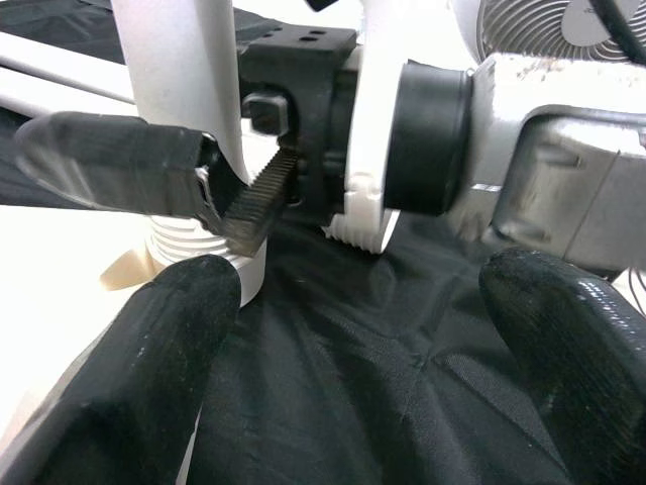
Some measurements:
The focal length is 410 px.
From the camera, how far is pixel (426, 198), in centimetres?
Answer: 11.6cm
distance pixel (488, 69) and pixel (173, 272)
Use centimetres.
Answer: 8.8cm
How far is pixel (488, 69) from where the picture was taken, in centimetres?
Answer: 10.2cm
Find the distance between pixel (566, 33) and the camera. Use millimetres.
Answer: 369mm
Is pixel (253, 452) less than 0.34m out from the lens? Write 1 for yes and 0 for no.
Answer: 1
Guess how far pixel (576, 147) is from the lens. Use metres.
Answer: 0.091m
